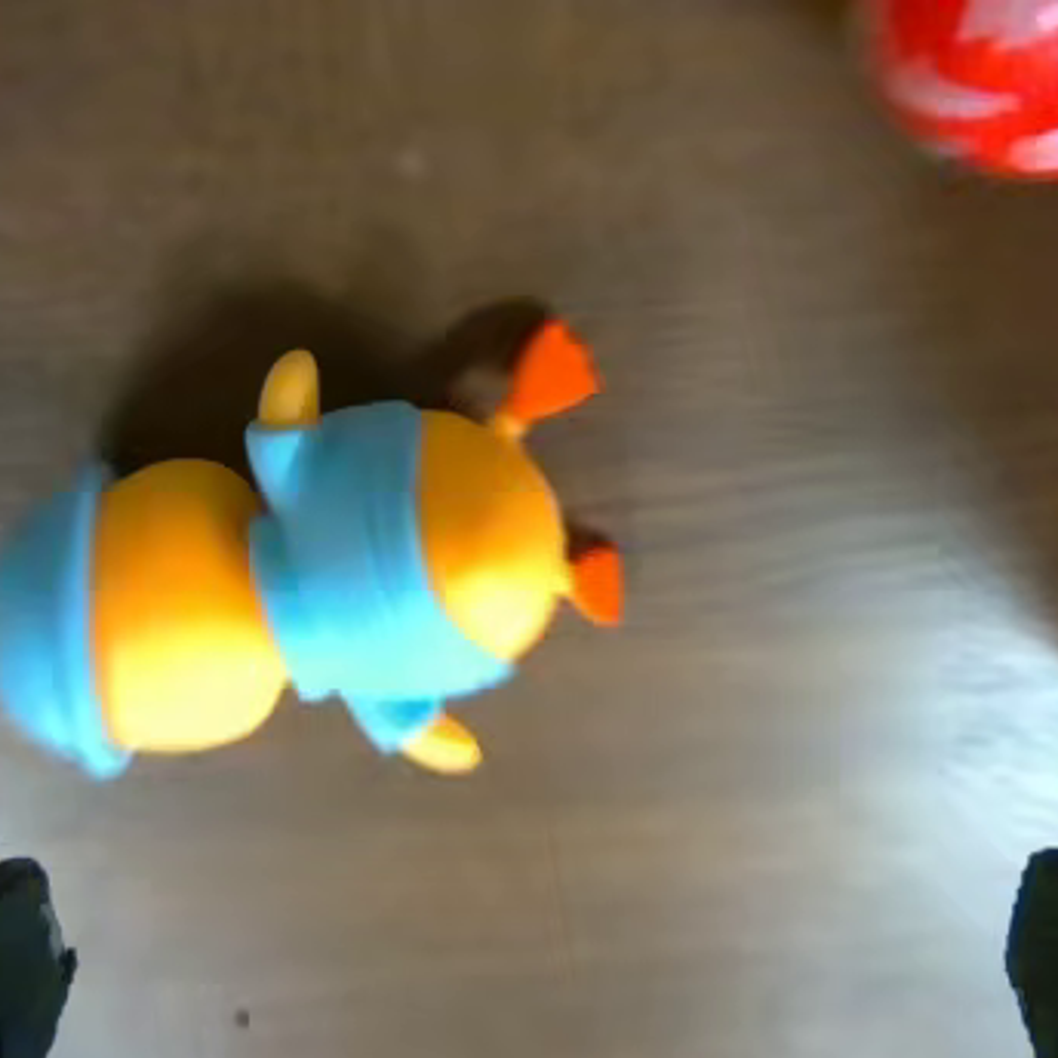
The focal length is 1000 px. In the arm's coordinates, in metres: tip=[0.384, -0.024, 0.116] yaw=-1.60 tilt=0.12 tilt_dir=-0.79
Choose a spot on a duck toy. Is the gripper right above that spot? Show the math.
Duck toy: at (364, 579)
Spot straight below the gripper: (504, 584)
Gap right in the picture ≈ -0.023 m
Gap up in the picture ≈ 0.002 m
Picture right, in the arm's axes = (cos(yaw), sin(yaw)) = (cos(-1.60), sin(-1.60)) = (-0.029, -1.000)
Picture up, in the arm's axes = (-sin(yaw), cos(yaw)) = (1.000, -0.029)
Move = gap right · picture right + gap up · picture up = -0.023 · (-0.029, -1.000) + 0.002 · (1.000, -0.029) = (0.003, 0.023) m
New position = tip + move = (0.384, -0.024) + (0.003, 0.023) = (0.387, -0.001) m
Length of the move = √(0.003² + 0.023²) = 0.023 m
Lined up (within 0.02 m)? 0.023 ≥ 0.02, so no
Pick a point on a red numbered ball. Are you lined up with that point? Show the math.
Red numbered ball: at (1047, 87)
Spot straight below the gripper: (504, 584)
Gap right in the picture ≈ 0.077 m
Gap up in the picture ≈ 0.077 m
Picture right, in the arm's axes = (cos(yaw), sin(yaw)) = (cos(-1.60), sin(-1.60)) = (-0.029, -1.000)
Picture up, in the arm's axes = (-sin(yaw), cos(yaw)) = (1.000, -0.029)
Move = gap right · picture right + gap up · picture up = 0.077 · (-0.029, -1.000) + 0.077 · (1.000, -0.029) = (0.075, -0.079) m
New position = tip + move = (0.384, -0.024) + (0.075, -0.079) = (0.459, -0.103) m
Length of the move = √(0.075² + (-0.079)²) = 0.109 m
Lined up (within 0.02 m)? 0.109 ≥ 0.02, so no
